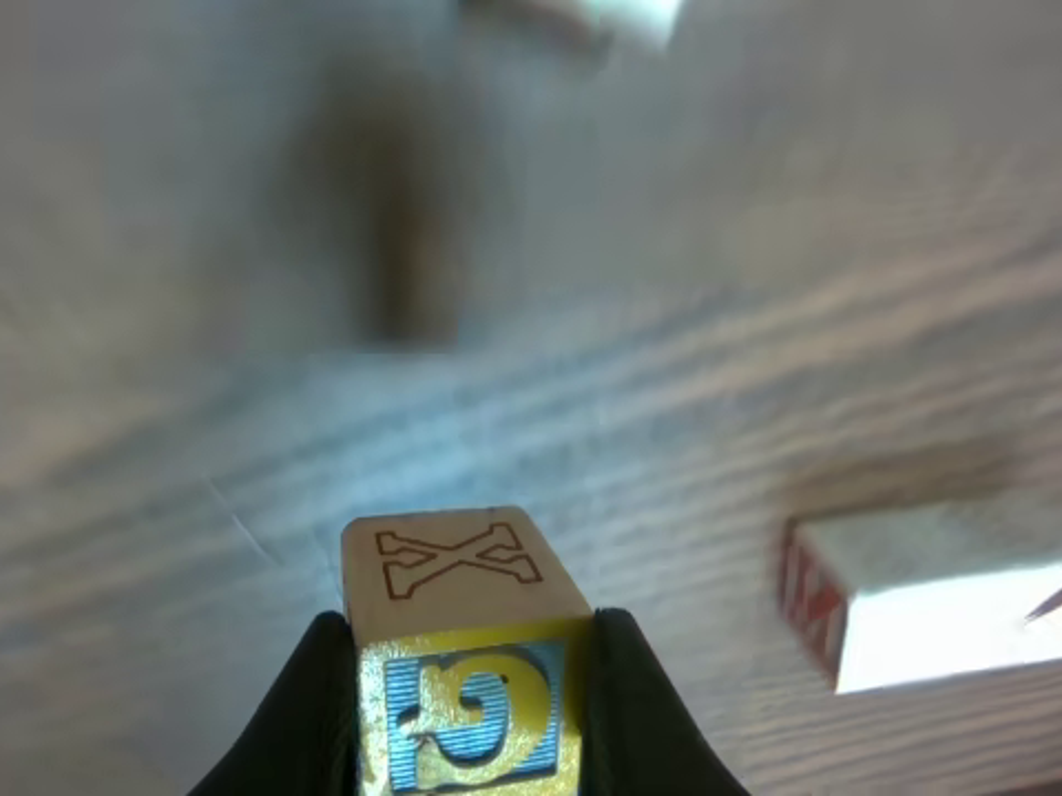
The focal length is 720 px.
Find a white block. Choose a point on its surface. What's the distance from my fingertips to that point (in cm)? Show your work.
Where the fingertips would meet: pixel (453, 654), depth: about 9.5 cm
White block: pixel (941, 589), depth: about 15.8 cm
Ahead = object depth - fingertip depth = 15.8 - 9.5 = 6.3 cm
Right of the fingertips: about 10.7 cm
Down from the fingertips: about 0.8 cm
Distance = sqrt(ahead^2 + right^2 + down^2) = sqrt(6.3^2 + 10.7^2 + 0.8^2) = 12.4 cm
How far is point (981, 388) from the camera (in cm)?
17.1
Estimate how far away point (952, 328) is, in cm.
16.3
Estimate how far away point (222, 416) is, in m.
0.159
